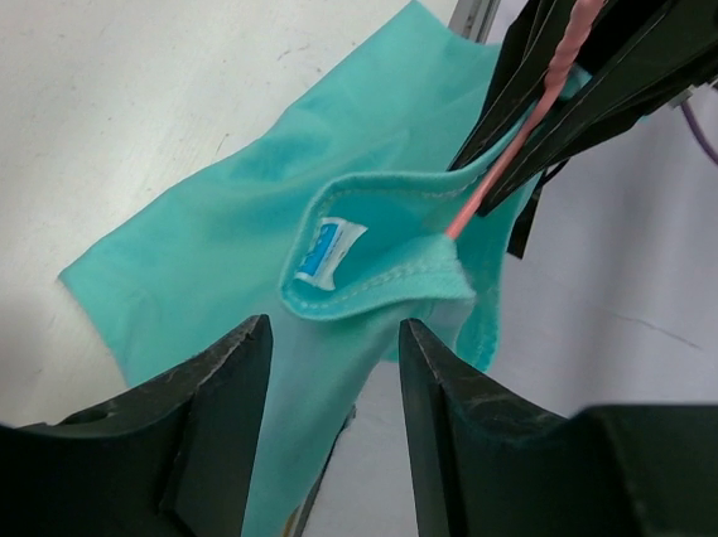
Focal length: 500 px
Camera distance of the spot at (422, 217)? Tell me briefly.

I'd say 6 inches.

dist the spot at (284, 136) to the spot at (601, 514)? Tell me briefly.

They're about 18 inches apart.

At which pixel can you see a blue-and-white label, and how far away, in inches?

(329, 248), 6 inches

